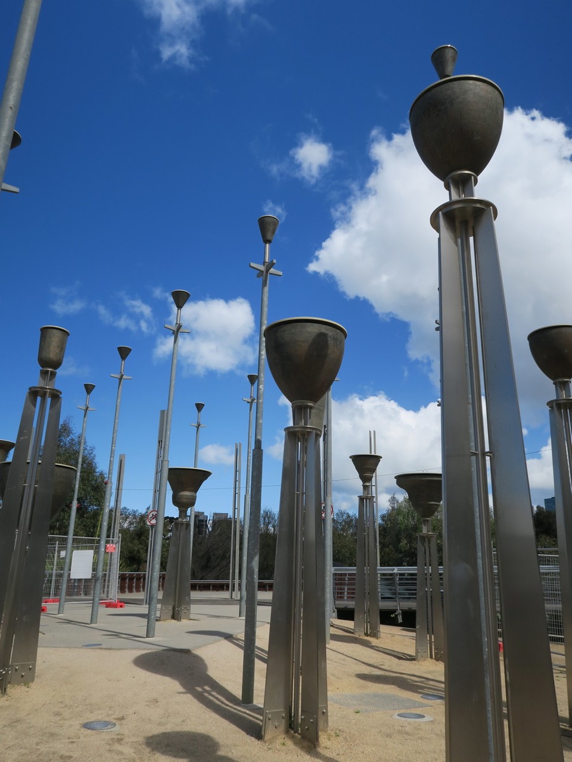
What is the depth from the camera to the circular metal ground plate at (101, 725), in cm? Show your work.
Edge pixels: (82, 725), (115, 725)
Real size across the line of sight ≈ 38.4 cm
Size in pixels = 115 - 82 = 33 px
Focal length ≈ 570 px
Depth = focal length * real size / size in pixels = 570 * 38.4 / 33 = 663.3 cm
